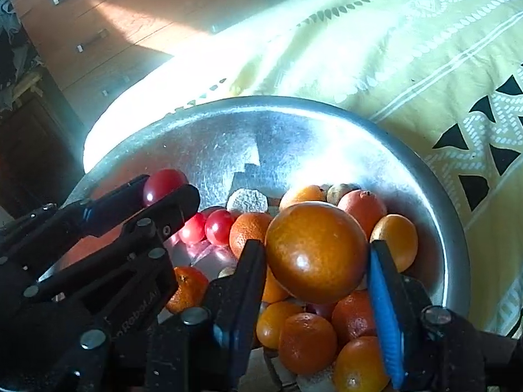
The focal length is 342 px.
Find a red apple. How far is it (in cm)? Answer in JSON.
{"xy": [164, 185], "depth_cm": 17.9}
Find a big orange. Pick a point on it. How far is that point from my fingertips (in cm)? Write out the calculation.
Where the fingertips would meet: pixel (312, 264), depth ≈ 12.9 cm
Big orange: pixel (316, 253), depth ≈ 10.7 cm
Forward = object depth - fingertip depth = 10.7 - 12.9 = -2.2 cm
Right of the fingertips ≈ 0.1 cm
Down from the fingertips ≈ -1.0 cm
Straight-line distance = sqrt(forward^2 + right^2 + down^2) = sqrt((-2.2)^2 + 0.1^2 + (-1.0)^2) = 2.4 cm
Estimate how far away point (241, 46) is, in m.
0.492
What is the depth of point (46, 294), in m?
0.090
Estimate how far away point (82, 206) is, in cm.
15.3
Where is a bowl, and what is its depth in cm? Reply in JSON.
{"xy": [399, 149], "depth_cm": 24.9}
